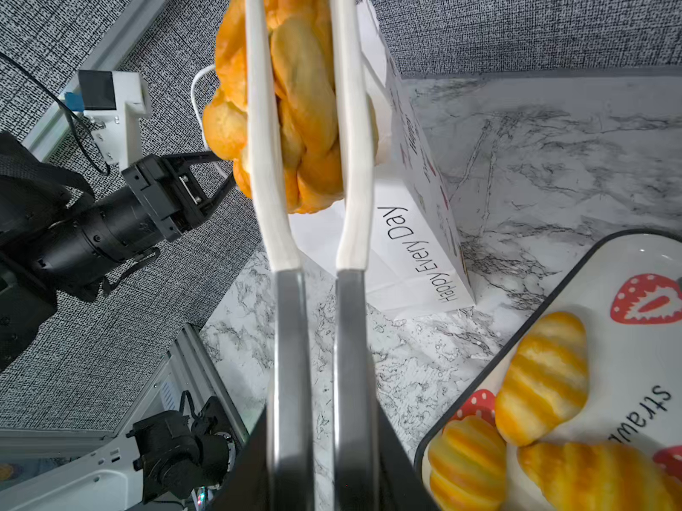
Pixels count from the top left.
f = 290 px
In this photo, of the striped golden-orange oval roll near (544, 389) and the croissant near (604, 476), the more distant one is the striped golden-orange oval roll.
